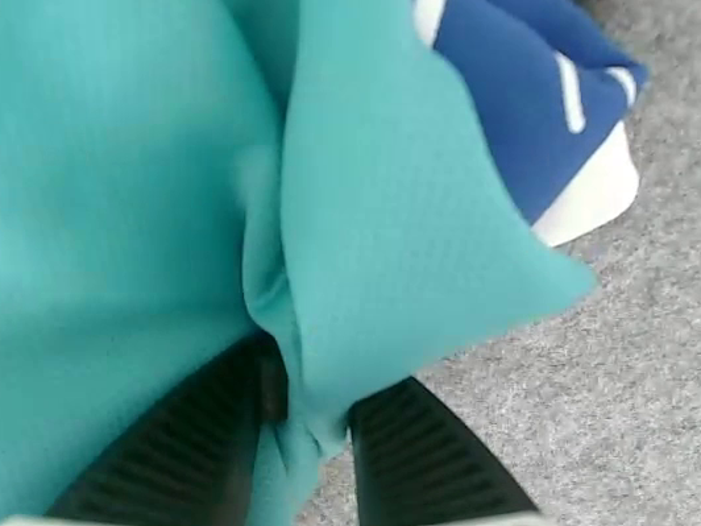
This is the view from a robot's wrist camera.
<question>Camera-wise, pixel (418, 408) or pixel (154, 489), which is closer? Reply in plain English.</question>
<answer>The closer one is pixel (154, 489).</answer>
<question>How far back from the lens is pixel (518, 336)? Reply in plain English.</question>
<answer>180 millimeters, roughly.</answer>
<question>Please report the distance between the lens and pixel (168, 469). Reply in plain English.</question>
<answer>I'd say 88 millimeters.</answer>
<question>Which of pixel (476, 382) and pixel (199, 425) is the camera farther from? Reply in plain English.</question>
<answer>Pixel (476, 382) sits farther back.</answer>
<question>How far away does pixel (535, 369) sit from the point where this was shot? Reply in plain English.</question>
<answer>The depth is 186 millimeters.</answer>
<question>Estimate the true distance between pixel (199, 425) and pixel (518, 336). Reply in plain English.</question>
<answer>About 111 millimeters.</answer>
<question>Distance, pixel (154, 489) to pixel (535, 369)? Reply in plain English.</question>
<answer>About 132 millimeters apart.</answer>
